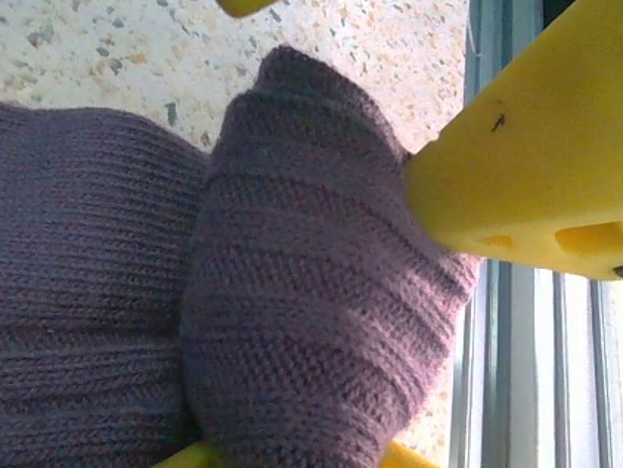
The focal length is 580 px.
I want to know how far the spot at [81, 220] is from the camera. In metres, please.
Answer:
Roughly 0.092 metres.
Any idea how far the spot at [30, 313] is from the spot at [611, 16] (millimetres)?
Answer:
Somewhere around 98 millimetres.
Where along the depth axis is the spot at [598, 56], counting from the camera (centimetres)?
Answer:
8.9 centimetres, roughly.
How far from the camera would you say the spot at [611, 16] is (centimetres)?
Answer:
Depth: 8.9 centimetres.
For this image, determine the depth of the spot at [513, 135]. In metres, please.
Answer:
About 0.093 metres.
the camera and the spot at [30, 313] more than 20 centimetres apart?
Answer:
no
